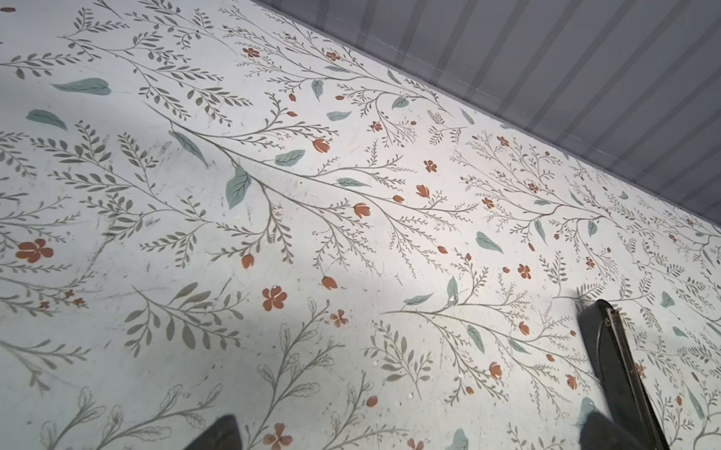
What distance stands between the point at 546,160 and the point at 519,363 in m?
0.301

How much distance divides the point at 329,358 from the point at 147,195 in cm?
16.1

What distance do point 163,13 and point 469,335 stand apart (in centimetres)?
40.3

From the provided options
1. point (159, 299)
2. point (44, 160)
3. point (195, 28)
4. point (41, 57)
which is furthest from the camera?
point (195, 28)

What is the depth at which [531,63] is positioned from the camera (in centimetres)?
45.5

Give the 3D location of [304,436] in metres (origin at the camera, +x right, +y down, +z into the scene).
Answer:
(-0.031, 0.114, 0.201)

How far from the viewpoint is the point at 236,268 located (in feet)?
0.808

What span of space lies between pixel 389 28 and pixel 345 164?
24.2 centimetres

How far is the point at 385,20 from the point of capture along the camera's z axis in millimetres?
462

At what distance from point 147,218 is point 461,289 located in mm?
237

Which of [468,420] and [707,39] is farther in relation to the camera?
[707,39]

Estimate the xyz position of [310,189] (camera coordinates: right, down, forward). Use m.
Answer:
(-0.040, -0.028, 0.303)

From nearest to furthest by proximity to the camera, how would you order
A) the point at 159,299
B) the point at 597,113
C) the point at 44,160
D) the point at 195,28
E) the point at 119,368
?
the point at 119,368
the point at 159,299
the point at 44,160
the point at 195,28
the point at 597,113

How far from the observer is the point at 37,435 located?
177 mm

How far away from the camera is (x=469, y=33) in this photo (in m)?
0.448

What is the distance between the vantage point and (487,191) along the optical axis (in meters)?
0.377

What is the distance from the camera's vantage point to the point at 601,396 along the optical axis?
0.268m

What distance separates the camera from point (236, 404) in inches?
7.94

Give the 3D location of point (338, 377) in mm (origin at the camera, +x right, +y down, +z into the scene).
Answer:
(-13, 92, 223)

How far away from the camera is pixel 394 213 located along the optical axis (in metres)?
0.315

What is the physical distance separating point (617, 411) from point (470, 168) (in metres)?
0.263

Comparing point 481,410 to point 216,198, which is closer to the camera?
point 481,410

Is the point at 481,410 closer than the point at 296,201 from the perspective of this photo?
Yes
